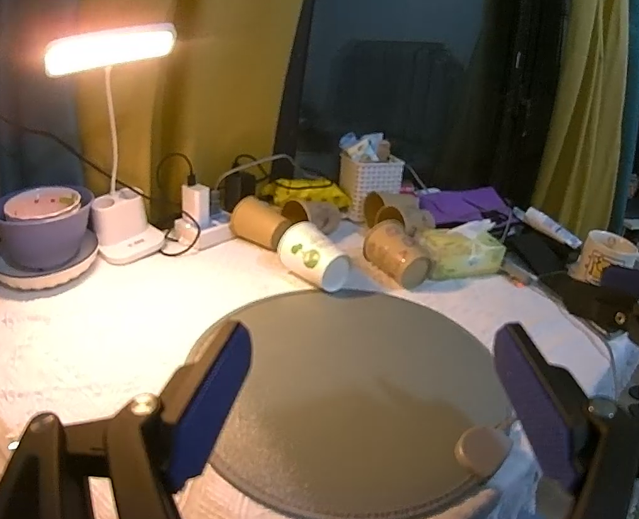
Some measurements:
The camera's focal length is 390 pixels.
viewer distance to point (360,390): 34.1 centimetres.
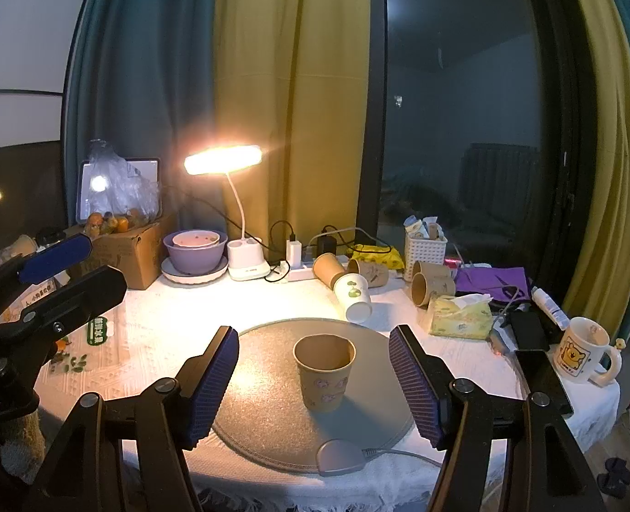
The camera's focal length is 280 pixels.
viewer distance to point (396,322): 52.6 centimetres.
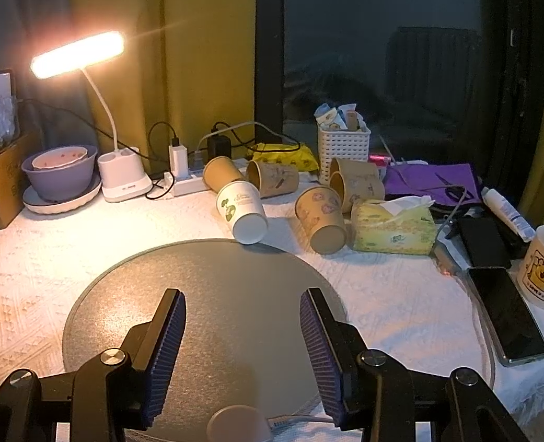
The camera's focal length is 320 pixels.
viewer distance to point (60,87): 52.4 centimetres.
